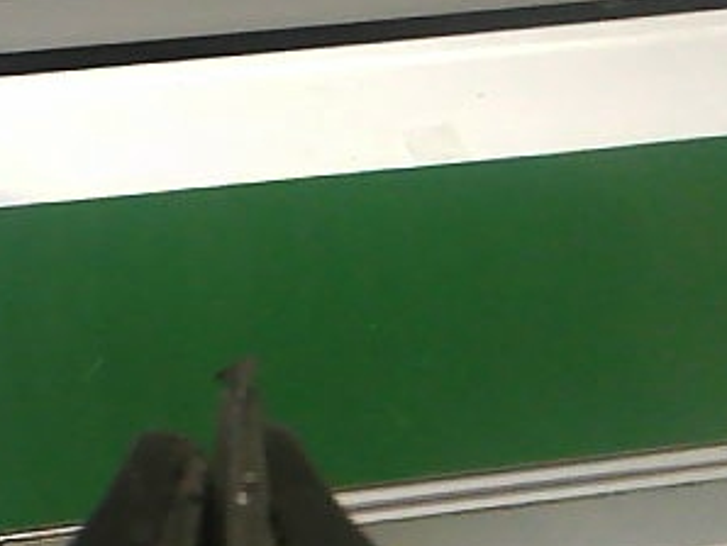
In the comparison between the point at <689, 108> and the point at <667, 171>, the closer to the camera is the point at <667, 171>.
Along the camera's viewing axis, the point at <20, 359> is 16 inches out.
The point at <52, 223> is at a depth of 18 inches.
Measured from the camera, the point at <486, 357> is 17 inches away.
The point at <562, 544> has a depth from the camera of 19 inches.
